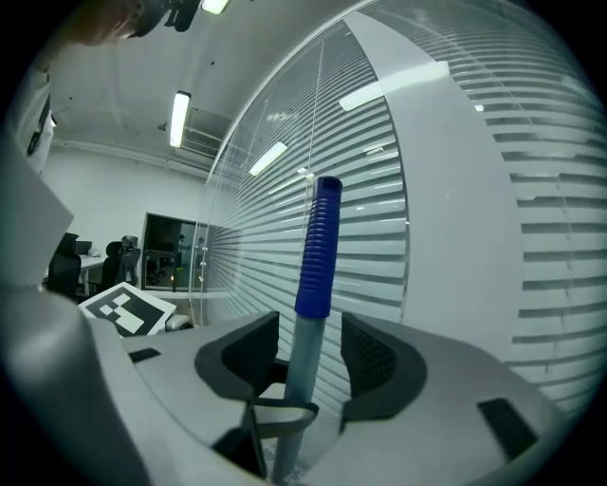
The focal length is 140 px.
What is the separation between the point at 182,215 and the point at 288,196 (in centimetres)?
395.5

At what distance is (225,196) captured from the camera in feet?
2.578

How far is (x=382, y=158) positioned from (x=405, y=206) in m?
0.073

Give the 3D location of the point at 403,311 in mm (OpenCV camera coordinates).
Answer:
(94, 69, 114)

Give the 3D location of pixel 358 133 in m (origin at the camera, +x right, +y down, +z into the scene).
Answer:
(0.081, -0.167, 0.185)

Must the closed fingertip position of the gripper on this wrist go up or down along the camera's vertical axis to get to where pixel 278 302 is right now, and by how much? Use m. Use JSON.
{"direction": "down", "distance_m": 0.076}

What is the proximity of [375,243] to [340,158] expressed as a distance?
0.145 m

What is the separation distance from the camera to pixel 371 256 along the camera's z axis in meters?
0.150

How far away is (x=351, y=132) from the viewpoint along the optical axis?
7.58 inches

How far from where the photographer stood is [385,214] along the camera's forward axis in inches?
5.70

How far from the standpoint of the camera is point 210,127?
7.558 feet

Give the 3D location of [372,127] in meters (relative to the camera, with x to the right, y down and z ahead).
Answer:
(0.097, -0.166, 0.167)

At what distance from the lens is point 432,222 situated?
0.105 meters

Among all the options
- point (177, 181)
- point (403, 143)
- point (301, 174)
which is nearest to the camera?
point (403, 143)

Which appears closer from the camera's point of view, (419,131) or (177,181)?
(419,131)

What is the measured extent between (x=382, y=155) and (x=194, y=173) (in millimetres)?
4140

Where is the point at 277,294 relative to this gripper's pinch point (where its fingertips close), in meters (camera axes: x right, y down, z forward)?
(-0.054, 0.062, 0.181)

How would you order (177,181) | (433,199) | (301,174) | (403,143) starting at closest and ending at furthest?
(433,199) → (403,143) → (301,174) → (177,181)

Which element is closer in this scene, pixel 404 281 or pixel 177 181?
pixel 404 281

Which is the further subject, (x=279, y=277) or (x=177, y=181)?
(x=177, y=181)

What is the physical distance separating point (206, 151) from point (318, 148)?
3.755 m

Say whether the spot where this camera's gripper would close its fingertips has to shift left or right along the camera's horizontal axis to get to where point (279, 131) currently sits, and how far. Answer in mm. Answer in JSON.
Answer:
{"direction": "left", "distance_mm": 81}

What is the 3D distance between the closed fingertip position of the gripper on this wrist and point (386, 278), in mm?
95

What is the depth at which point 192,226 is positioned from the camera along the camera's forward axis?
311.0 centimetres

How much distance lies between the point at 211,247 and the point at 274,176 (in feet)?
2.593

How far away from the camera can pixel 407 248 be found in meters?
0.123

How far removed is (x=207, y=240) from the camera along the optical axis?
942 millimetres
